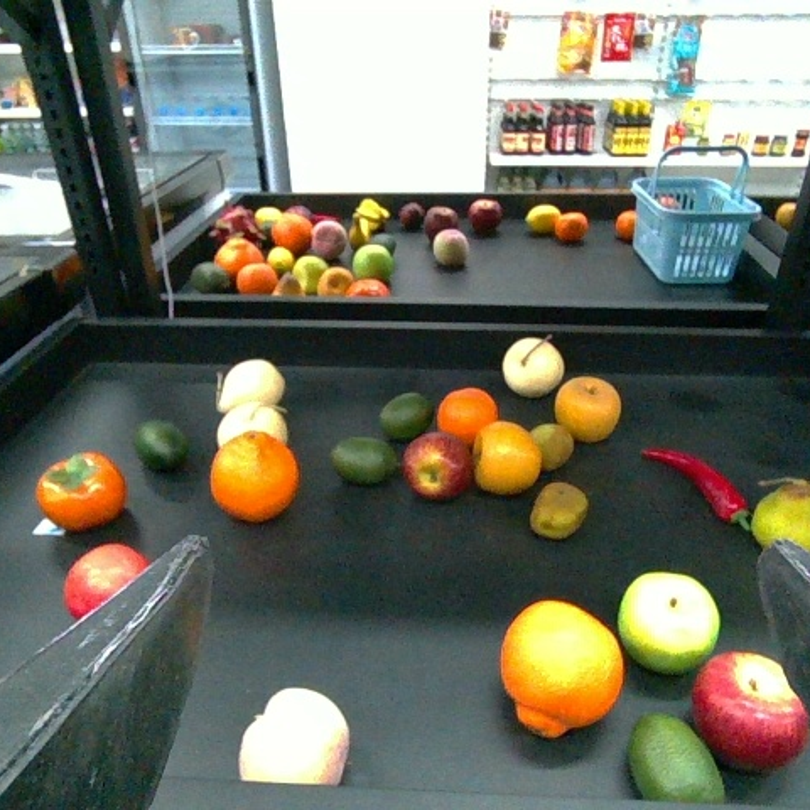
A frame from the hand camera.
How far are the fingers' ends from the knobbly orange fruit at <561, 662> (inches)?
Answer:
17.5
